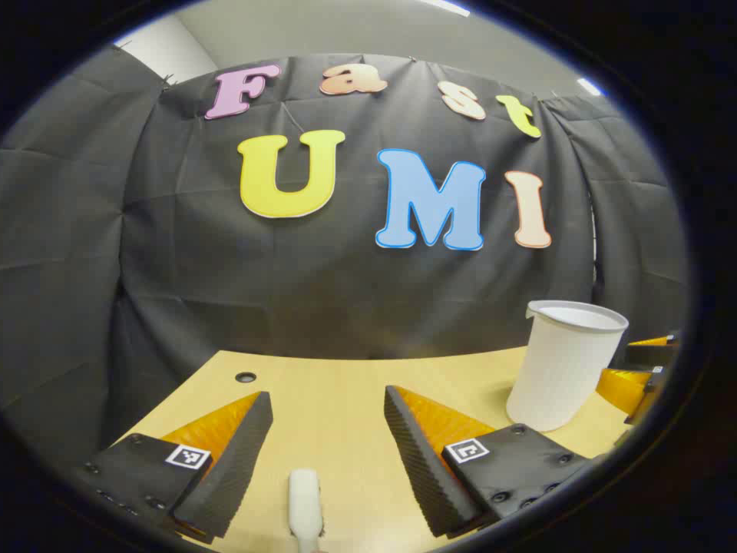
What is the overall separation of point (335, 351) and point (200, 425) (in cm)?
62.2

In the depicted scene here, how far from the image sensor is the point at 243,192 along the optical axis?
59.6 centimetres

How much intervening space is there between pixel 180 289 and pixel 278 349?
370 mm

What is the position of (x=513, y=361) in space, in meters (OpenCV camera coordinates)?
(0.513, 0.318, 0.686)

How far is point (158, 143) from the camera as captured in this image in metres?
0.53

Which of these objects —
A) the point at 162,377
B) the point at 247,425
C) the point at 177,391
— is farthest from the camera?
the point at 162,377

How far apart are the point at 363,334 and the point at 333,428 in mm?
337

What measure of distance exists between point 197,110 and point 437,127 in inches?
35.93

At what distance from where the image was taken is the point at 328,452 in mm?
305

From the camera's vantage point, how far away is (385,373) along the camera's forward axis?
62.1 centimetres

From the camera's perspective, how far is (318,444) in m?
0.32

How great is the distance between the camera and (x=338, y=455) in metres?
0.30

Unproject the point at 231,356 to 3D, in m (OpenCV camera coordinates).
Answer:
(-0.390, 0.271, 0.593)

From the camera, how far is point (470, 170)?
70.1cm

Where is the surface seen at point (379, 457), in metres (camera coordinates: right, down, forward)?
(0.039, 0.344, 0.306)

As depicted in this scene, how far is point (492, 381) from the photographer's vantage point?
567mm

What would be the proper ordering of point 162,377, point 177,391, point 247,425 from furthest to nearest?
point 162,377
point 177,391
point 247,425

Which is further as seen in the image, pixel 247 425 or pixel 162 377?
pixel 162 377

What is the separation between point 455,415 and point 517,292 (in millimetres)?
823

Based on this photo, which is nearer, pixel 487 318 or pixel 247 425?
pixel 247 425

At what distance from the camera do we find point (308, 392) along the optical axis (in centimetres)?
49.0

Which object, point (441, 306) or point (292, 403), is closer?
point (292, 403)

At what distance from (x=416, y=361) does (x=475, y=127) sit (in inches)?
38.39
